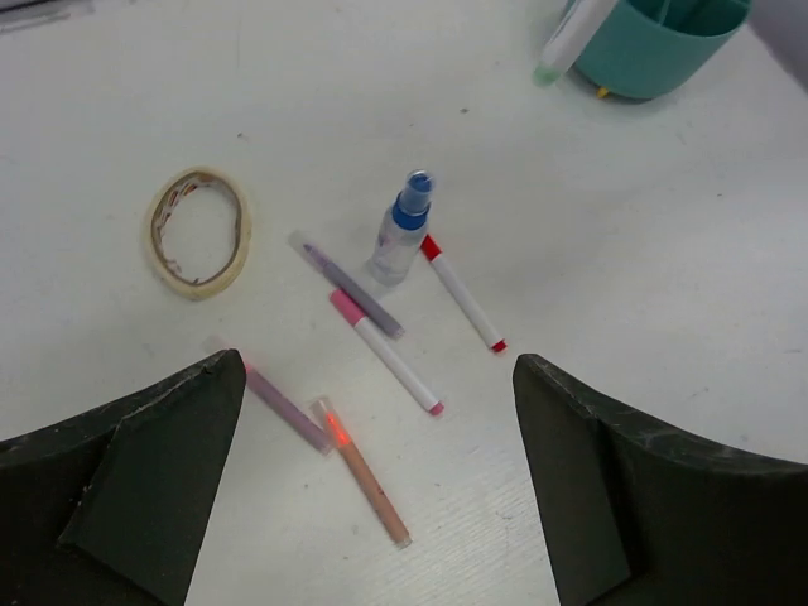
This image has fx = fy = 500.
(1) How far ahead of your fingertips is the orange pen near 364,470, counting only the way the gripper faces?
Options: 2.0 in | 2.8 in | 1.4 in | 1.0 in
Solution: 2.0 in
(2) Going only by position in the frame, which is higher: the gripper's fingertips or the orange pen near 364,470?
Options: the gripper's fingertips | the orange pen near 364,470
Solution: the gripper's fingertips
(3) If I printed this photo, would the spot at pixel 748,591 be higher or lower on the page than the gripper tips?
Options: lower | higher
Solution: lower
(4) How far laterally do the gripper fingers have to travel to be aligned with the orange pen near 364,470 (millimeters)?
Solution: left: 16 mm
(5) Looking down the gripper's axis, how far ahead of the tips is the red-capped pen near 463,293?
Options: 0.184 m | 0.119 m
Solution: 0.184 m
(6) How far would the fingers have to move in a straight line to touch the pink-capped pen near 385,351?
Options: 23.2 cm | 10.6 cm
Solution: 23.2 cm
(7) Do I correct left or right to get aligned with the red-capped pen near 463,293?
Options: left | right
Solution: right
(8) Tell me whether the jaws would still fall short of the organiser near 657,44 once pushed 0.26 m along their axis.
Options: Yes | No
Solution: Yes
